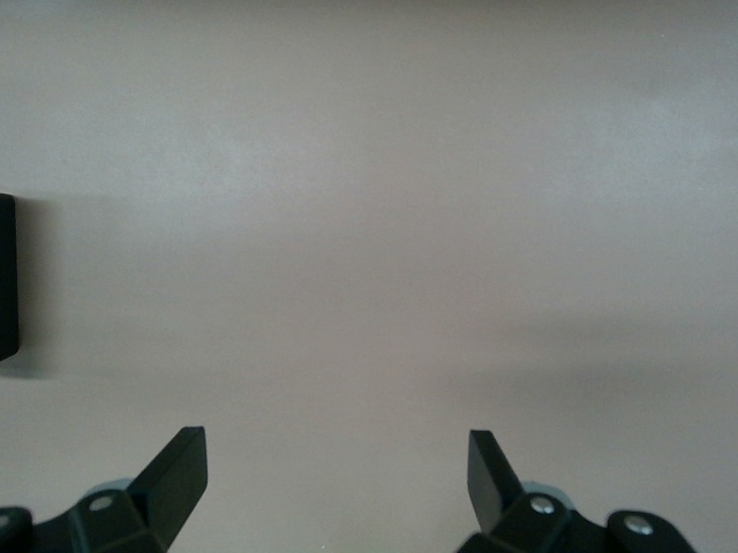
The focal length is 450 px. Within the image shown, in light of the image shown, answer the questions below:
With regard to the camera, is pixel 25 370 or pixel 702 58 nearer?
pixel 702 58

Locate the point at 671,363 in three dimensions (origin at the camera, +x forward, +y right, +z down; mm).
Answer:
(584, 396, 113)

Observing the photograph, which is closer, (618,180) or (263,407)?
(618,180)

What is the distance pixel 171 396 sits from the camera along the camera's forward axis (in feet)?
2.015

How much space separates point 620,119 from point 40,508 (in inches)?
37.59

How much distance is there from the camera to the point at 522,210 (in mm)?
566

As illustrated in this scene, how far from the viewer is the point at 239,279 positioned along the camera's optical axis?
23.23 inches

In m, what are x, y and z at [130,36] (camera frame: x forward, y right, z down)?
(0.556, -0.303, -0.305)

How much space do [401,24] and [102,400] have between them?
640 mm

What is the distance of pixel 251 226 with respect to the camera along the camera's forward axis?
581 millimetres

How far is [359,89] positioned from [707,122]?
0.432 metres

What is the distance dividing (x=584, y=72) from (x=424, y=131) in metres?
0.207

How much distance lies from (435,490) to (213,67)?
0.633m

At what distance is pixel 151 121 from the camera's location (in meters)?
0.568

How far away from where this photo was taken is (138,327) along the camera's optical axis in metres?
0.604

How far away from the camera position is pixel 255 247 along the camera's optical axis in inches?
22.98

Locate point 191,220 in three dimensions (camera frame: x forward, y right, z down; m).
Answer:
(0.582, -0.236, -0.076)

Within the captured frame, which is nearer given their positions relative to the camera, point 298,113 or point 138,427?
point 298,113

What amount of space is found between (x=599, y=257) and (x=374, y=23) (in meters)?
0.407

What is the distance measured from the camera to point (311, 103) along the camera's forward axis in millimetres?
558

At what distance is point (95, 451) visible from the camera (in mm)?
628
